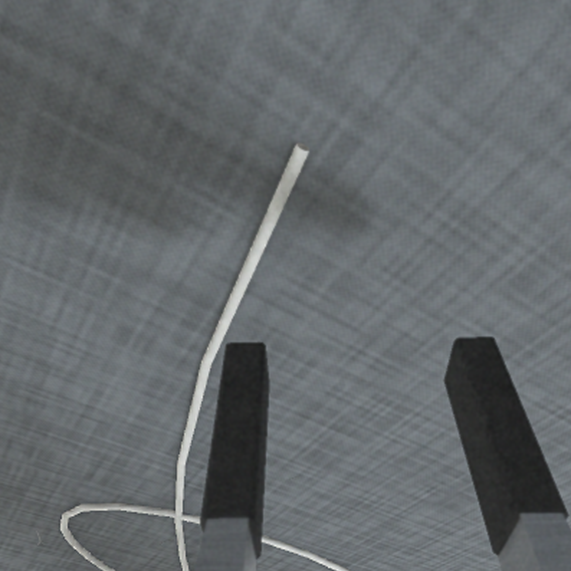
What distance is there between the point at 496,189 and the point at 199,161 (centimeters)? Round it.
Approximately 7 centimeters
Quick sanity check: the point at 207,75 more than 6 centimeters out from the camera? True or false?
True
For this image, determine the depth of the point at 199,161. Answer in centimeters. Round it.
Approximately 12 centimeters
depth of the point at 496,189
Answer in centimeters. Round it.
Approximately 12 centimeters
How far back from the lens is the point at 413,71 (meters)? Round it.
Approximately 0.11 meters
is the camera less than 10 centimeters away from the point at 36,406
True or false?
False
